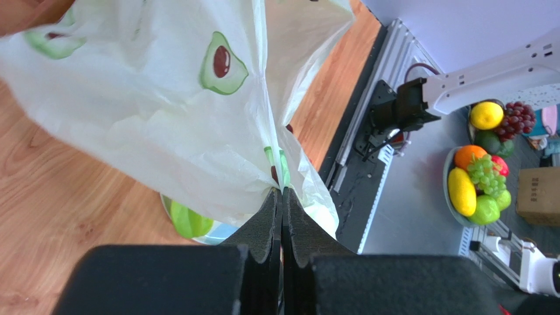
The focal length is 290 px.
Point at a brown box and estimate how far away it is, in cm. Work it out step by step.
Position in the image: (537, 195)
Opposite edges: (538, 168), (538, 224)
Apparent span = 224 - 168 = 56 px
Real span ≈ 54.6 cm
Distance from the camera = focal length * real span / apparent span = 290 * 54.6 / 56 = 282.8 cm
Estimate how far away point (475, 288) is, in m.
0.031
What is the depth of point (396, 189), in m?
0.651
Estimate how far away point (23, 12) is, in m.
0.339
